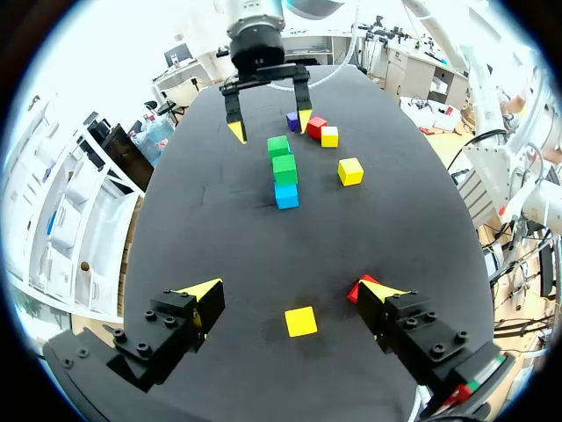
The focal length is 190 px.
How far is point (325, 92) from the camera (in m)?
0.448
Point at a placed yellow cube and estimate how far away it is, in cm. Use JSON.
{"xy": [330, 136], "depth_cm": 30.7}
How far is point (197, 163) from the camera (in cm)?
35.8
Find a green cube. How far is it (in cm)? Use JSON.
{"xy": [284, 163], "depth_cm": 24.3}
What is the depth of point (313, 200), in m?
0.278
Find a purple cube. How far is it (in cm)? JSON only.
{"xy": [293, 122], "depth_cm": 34.5}
